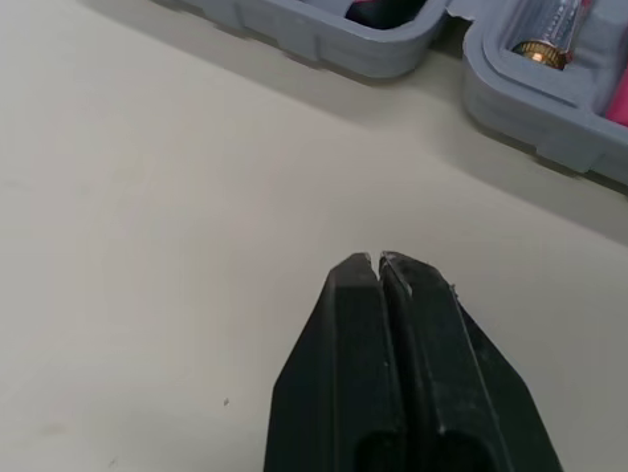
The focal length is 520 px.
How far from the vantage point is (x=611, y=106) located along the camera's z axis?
0.419 ft

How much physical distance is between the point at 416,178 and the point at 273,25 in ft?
0.187

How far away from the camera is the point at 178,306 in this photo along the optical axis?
126 mm

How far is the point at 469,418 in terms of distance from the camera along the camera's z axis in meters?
0.058

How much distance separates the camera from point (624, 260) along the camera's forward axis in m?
0.123

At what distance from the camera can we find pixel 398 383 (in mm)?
63

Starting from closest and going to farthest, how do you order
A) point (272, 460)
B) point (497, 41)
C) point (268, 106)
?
point (272, 460) → point (497, 41) → point (268, 106)

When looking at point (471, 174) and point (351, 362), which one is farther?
point (471, 174)

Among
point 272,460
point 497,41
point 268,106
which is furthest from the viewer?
point 268,106

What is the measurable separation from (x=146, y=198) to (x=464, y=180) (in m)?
0.083

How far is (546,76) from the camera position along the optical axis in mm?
121

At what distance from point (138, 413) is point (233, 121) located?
3.07 inches

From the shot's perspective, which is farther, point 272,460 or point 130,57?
point 130,57

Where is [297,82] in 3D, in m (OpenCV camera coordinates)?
(-0.005, -0.044, 0.148)

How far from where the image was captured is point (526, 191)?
0.431 ft

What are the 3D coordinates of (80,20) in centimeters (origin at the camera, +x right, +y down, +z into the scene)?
(-7.3, -6.8, 16.3)

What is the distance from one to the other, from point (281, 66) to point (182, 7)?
39 millimetres

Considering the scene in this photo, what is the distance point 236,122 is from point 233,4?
32 mm

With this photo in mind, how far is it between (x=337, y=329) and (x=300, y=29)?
0.095 m

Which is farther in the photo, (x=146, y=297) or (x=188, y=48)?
(x=188, y=48)

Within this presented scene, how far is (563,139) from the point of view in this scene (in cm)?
12.2

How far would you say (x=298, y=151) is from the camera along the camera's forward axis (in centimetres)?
14.0

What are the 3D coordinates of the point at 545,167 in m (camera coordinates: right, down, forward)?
(0.060, -0.018, 0.133)
